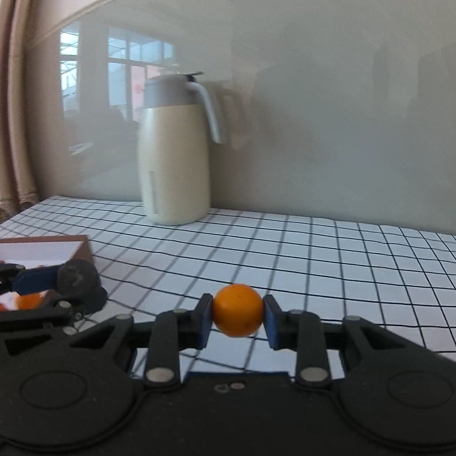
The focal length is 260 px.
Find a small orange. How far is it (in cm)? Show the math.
Location: (237, 306)
Edges: (237, 283), (237, 336)
Size in pixels = 336 - 283 = 53 px
Physical size ≈ 2.9 cm
Distance = focal length * physical size / size in pixels = 260 * 2.9 / 53 = 14.2 cm
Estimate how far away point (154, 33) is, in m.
0.414
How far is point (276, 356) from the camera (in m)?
0.225
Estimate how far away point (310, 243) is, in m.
0.414
